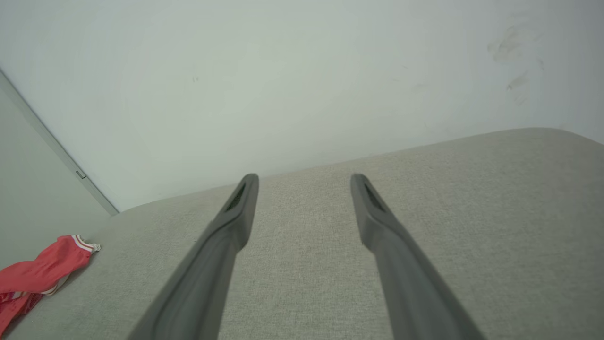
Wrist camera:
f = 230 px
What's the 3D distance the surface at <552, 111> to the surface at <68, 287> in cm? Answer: From the surface at <552, 111> to the surface at <68, 287> it is 110 cm.
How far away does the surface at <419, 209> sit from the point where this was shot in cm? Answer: The surface at <419, 209> has a depth from the camera of 29 cm.
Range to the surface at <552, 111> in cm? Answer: From where the picture was taken, the surface at <552, 111> is about 53 cm away.
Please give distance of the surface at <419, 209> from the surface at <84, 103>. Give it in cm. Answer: The distance from the surface at <419, 209> to the surface at <84, 103> is 98 cm.
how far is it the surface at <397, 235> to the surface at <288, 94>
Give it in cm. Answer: distance from the surface at <397, 235> to the surface at <288, 94> is roughly 58 cm
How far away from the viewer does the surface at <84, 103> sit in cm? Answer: The distance between the camera and the surface at <84, 103> comes out to 71 cm.
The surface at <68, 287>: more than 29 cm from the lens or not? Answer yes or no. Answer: Yes.
